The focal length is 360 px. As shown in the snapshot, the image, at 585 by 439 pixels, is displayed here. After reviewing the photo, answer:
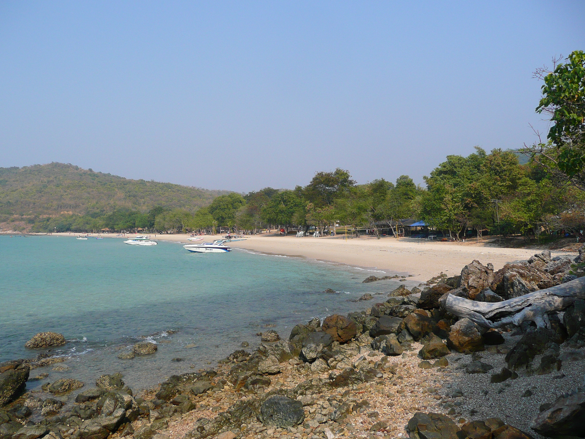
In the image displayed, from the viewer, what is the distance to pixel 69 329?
46.6 ft

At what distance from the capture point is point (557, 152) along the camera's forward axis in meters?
8.75

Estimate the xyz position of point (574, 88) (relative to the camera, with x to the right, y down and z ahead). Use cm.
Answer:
(450, -209, 585)

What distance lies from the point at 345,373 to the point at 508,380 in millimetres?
3138

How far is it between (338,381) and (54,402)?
6318 mm

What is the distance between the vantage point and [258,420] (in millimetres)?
6438

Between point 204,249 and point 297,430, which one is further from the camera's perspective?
point 204,249

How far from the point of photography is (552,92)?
20.3ft

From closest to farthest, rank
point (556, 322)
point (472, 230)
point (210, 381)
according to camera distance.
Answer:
point (556, 322) < point (210, 381) < point (472, 230)

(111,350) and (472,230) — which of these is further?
(472,230)

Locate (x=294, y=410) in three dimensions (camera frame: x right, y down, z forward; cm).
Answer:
(3, 333, 622)

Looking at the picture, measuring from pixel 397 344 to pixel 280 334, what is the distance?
477cm

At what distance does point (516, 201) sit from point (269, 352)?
31173mm

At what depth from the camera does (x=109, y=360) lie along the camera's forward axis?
10528 mm

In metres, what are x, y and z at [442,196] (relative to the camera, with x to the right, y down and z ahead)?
(17.00, -2.55, 41.14)

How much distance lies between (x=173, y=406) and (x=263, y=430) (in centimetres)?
240

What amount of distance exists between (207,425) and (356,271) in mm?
22581

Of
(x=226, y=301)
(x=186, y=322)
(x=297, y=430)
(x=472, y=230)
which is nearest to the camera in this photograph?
(x=297, y=430)

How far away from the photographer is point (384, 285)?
21.1 metres

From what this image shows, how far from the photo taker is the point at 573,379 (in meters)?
5.27

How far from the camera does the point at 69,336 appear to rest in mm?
13161

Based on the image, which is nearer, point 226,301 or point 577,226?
point 226,301

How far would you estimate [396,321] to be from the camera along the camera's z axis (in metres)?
10.8
